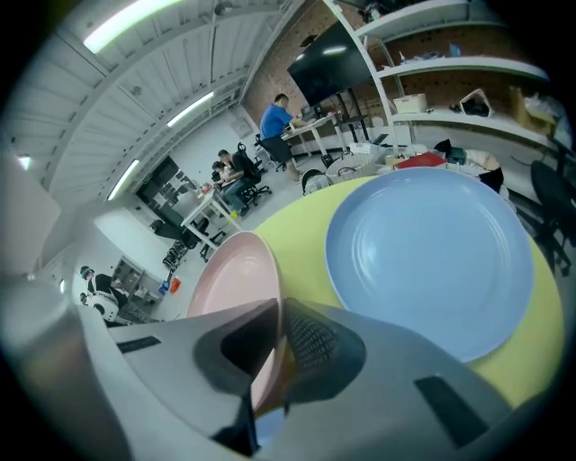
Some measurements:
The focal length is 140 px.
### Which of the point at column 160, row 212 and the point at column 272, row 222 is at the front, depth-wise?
point at column 272, row 222

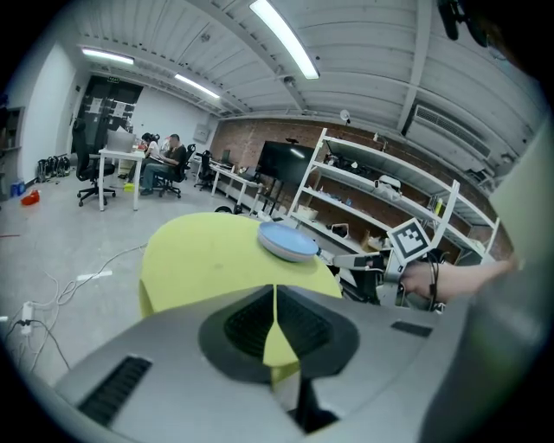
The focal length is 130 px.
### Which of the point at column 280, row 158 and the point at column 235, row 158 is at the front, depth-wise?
point at column 280, row 158

